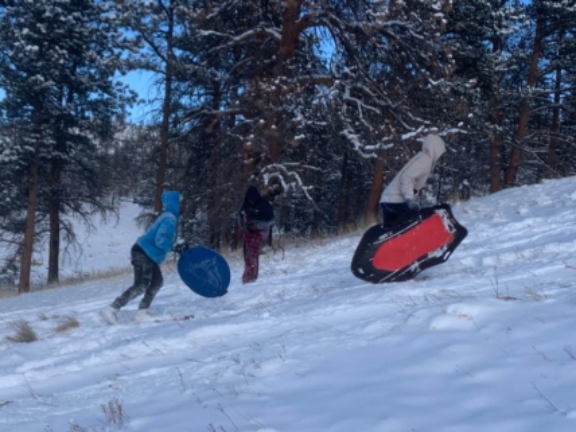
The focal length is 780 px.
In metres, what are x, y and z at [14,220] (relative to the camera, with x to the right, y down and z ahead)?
(-8.60, 0.13, 23.87)

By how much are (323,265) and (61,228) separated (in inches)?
551

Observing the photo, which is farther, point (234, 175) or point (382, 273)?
point (234, 175)

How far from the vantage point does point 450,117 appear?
18578mm

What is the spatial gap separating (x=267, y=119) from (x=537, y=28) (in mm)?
13791

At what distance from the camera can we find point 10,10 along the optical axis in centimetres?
1945

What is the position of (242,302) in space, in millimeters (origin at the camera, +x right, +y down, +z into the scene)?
(-541, 1028, 9304)

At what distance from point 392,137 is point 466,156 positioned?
40.5ft

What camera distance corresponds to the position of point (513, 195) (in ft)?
56.9

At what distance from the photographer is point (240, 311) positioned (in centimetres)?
842

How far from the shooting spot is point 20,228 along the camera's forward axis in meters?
23.5

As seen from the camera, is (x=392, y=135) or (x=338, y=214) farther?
(x=338, y=214)

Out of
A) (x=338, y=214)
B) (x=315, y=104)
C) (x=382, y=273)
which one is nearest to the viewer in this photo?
(x=382, y=273)

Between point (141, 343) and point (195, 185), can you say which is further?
point (195, 185)

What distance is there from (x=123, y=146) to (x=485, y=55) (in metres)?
12.3

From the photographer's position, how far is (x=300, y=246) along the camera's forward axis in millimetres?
16840

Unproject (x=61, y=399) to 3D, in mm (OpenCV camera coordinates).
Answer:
(-1710, 1384, 5763)

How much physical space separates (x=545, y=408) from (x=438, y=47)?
1355 centimetres

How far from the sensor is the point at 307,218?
31.8 metres

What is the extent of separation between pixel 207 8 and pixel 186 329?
1037 centimetres

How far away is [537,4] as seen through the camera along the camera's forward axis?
25429 mm

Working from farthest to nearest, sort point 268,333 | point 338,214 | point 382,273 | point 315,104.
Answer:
point 338,214, point 315,104, point 382,273, point 268,333

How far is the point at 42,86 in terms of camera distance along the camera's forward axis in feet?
63.8
